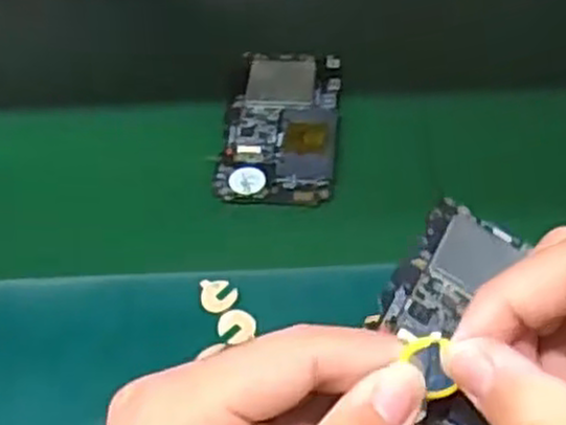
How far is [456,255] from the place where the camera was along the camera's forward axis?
304 millimetres

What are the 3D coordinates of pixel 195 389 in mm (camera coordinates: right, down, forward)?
(-23, 47, 216)

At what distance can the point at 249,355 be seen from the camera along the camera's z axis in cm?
22.2

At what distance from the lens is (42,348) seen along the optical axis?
15.16 inches

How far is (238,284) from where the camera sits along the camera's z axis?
392 mm

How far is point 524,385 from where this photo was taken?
8.22 inches

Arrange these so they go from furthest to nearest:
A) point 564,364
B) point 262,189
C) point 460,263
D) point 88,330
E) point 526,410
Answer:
point 262,189 → point 88,330 → point 460,263 → point 564,364 → point 526,410

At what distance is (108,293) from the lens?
1.301ft

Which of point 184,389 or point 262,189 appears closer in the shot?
point 184,389

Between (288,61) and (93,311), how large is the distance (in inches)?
8.26

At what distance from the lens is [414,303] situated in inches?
10.92

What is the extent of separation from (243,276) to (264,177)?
0.257 ft

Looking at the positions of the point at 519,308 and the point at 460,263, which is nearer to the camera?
the point at 519,308

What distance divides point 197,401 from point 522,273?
95 mm

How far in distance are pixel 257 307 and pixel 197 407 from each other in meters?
0.174

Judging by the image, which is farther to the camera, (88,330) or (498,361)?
(88,330)

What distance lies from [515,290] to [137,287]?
0.221 metres

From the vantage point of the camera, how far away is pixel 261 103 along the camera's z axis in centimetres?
49.1

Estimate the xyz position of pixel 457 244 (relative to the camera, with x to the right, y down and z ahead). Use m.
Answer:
(0.067, 0.012, 0.308)

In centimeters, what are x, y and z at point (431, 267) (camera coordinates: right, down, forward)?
(5.5, 2.0, 29.5)

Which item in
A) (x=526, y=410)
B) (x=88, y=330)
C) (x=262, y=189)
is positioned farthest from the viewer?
(x=262, y=189)

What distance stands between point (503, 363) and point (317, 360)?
0.051 meters

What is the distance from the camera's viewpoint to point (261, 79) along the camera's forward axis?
19.85 inches
